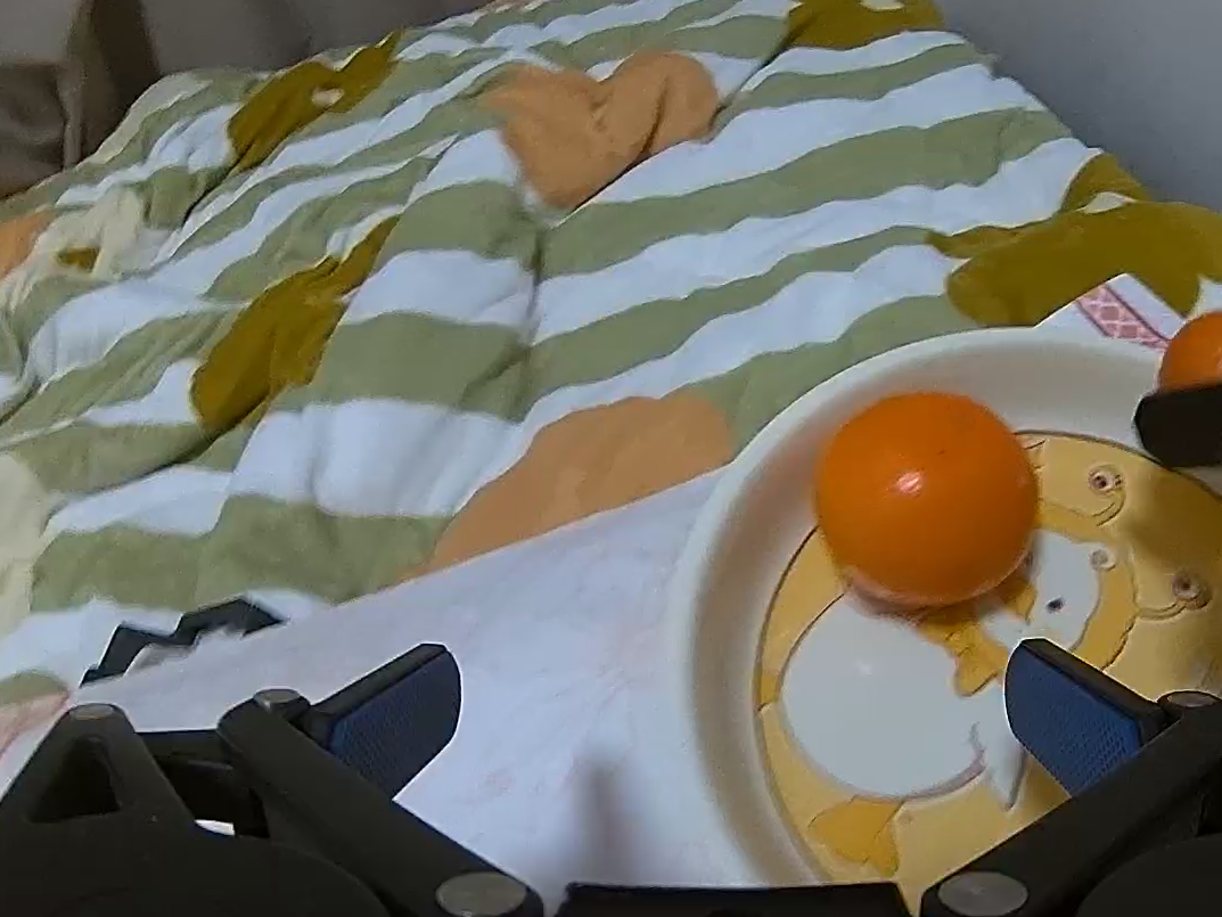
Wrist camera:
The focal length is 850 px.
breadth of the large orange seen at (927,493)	56 millimetres.
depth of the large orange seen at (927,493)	200 millimetres.
